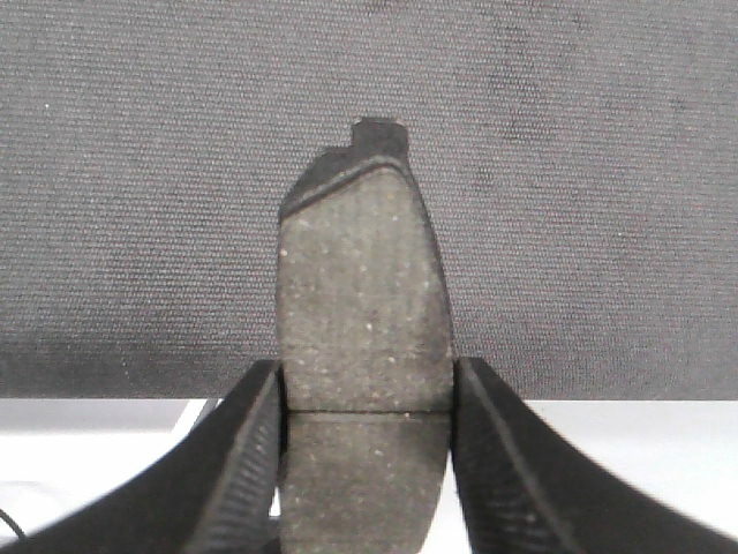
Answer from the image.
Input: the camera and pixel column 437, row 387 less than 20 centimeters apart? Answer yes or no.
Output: Yes.
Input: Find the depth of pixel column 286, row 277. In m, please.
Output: 0.111 meters.
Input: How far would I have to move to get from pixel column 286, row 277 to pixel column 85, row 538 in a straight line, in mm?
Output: 59 millimeters.
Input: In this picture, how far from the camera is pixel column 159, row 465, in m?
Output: 0.079 meters.
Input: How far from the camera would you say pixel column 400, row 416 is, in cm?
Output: 11.2 centimeters.
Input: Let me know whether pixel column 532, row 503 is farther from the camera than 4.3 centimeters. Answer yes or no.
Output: Yes.
